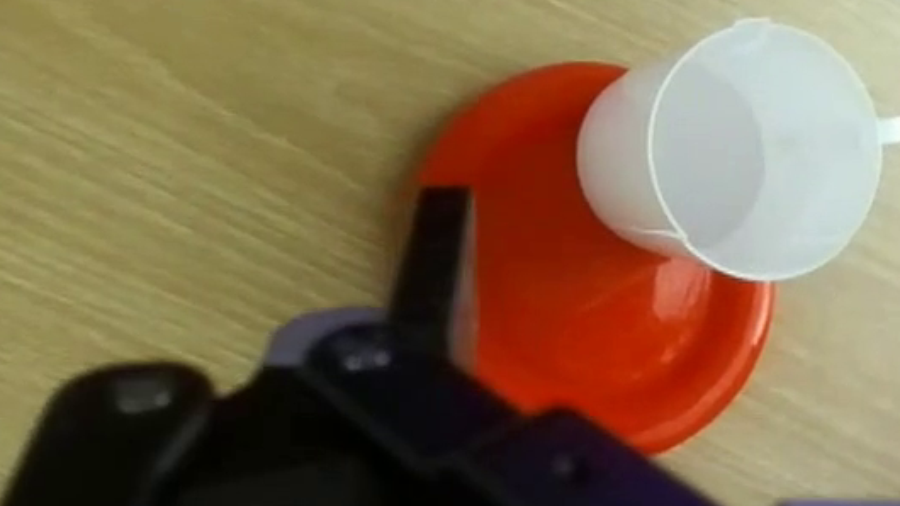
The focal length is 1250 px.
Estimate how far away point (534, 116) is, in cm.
42.4
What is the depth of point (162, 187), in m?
0.379
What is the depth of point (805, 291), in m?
0.460
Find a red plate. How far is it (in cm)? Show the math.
Position in the image: (624, 333)
Edges: (470, 108), (694, 431)
Apparent size = sqrt((694 - 470)^2 + (431 - 108)^2) = 393 px
Real size: about 13.2 cm
Depth = focal length * real size / apparent size = 1250 * 13.2 / 393 = 42.0 cm
